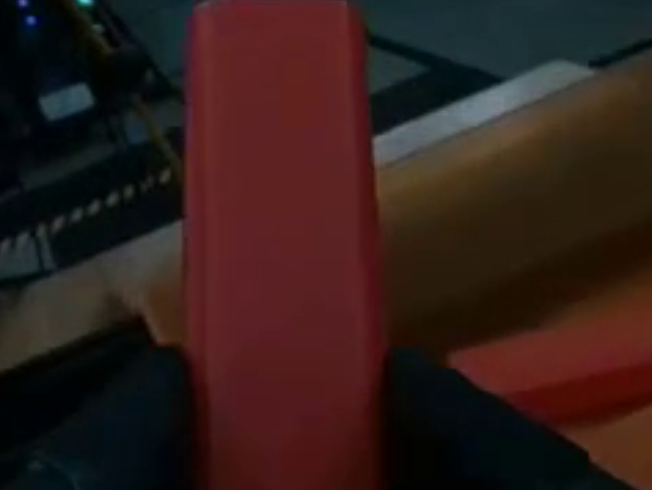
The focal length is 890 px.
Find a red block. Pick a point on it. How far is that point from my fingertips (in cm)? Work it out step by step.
Where the fingertips would meet: pixel (287, 381), depth ≈ 10.9 cm
Red block: pixel (281, 254), depth ≈ 9.9 cm
Ahead = object depth - fingertip depth = 9.9 - 10.9 = -1.0 cm
Right of the fingertips ≈ -0.2 cm
Down from the fingertips ≈ -1.6 cm
Total distance = √(ahead² + right² + down²) = √((-1.0)² + (-0.2)² + (-1.6)²) = 1.9 cm
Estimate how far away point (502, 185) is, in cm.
25.7
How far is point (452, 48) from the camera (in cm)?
304.8
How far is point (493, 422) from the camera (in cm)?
8.2
